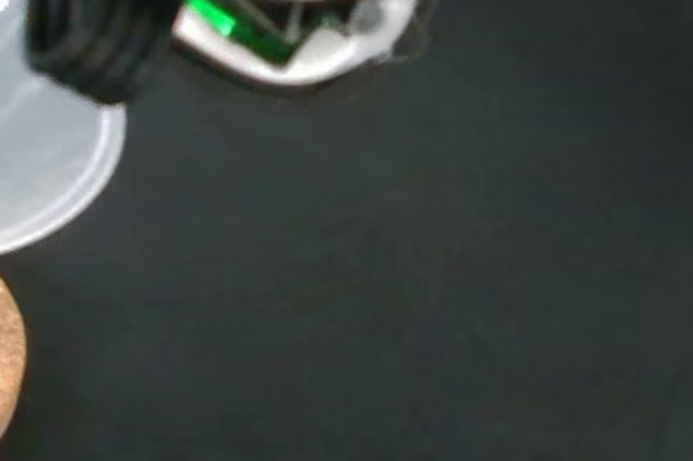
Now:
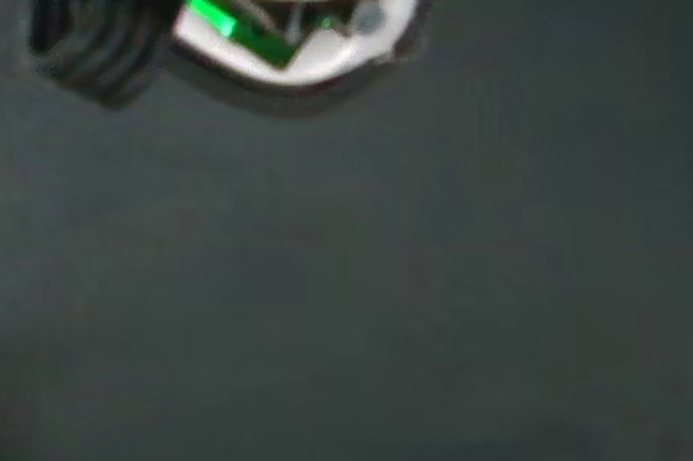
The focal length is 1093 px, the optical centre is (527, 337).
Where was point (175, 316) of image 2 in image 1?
[221, 295]
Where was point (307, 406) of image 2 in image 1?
[329, 405]
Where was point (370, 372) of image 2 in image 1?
[390, 384]
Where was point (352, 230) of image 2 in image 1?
[394, 247]
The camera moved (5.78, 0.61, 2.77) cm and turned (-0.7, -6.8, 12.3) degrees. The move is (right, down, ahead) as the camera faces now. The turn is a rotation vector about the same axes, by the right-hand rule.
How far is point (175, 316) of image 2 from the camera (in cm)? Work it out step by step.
Same point in image 1: (221, 295)
Lens distortion: small
Corrected for the turn = (221, 295) rotated by (0.7, 6.8, -12.3) degrees = (353, 334)
Shift in x = 353 − 175 = 178 px
Pixels from centre = 353 − 527 = -174 px
Depth = (focal length × move right − pixels from centre × move ahead) ÷ shift = (1093 × 5.78 − (-174) × 2.77) ÷ 178 = (6317.54 − (-481.98)) ÷ 178 = 6799.52 ÷ 178 = 38.2 cm
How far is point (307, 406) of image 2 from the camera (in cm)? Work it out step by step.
Same point in image 1: (329, 405)
Lens distortion: small
Corrected for the turn = (329, 405) rotated by (0.7, 6.8, -12.3) degrees = (477, 417)
Shift in x = 477 − 307 = 170 px
Pixels from centre = 477 − 527 = -50 px
Depth = (focal length × move right − pixels from centre × move ahead) ÷ shift = (1093 × 5.78 − (-50) × 2.77) ÷ 170 = (6317.54 − (-138.5)) ÷ 170 = 6456.04 ÷ 170 = 38.0 cm
